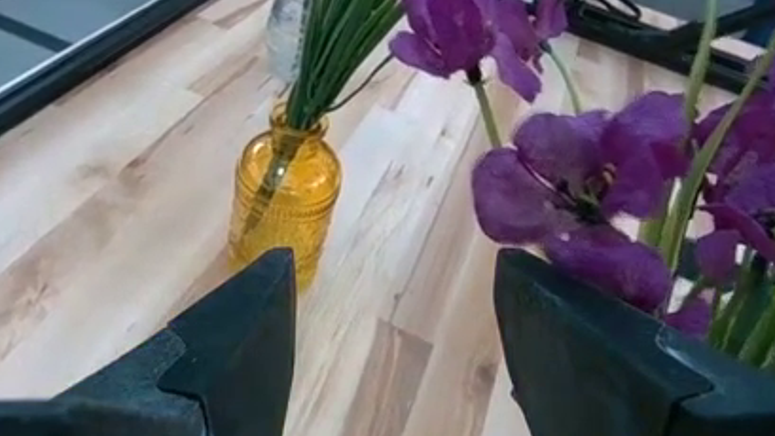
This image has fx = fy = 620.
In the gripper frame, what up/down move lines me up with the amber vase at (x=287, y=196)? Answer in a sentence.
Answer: The gripper should go 79 mm down.
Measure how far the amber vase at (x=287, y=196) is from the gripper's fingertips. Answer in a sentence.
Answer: The gap is 252 mm.
